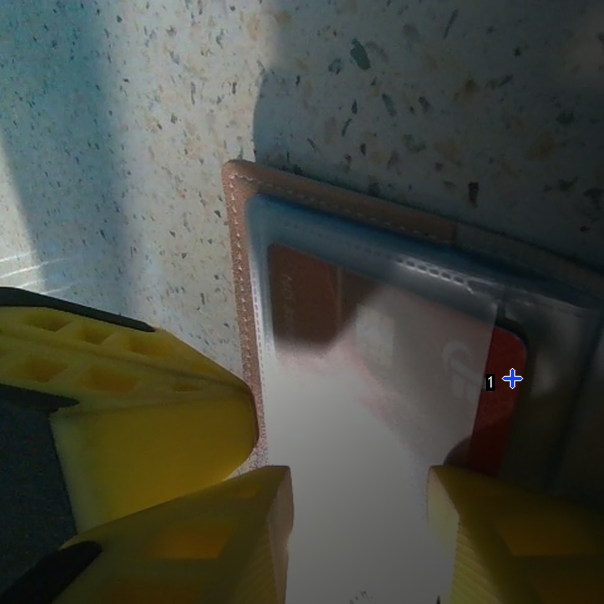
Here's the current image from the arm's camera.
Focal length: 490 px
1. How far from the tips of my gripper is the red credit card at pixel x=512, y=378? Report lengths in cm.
3.8 centimetres
